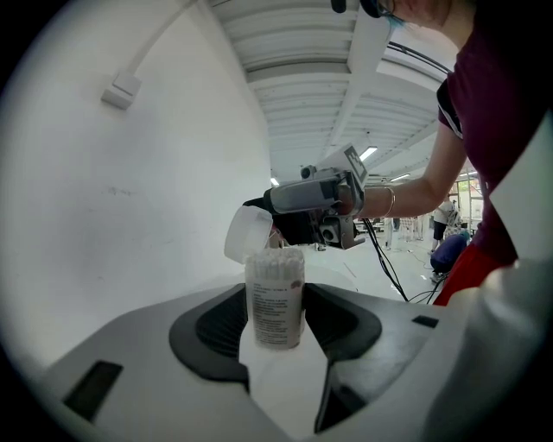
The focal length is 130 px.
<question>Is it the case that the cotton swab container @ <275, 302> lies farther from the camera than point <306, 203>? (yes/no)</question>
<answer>no</answer>
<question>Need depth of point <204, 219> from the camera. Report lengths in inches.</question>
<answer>Looks like 21in.</answer>
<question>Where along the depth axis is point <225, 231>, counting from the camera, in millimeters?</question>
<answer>691mm, roughly.</answer>
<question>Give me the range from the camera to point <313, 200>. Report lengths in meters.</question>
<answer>Close to 0.12m.</answer>
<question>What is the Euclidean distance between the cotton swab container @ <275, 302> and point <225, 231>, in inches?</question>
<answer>Roughly 26in.</answer>
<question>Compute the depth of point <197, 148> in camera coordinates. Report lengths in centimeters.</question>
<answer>The camera is 47cm from point <197, 148>.</answer>
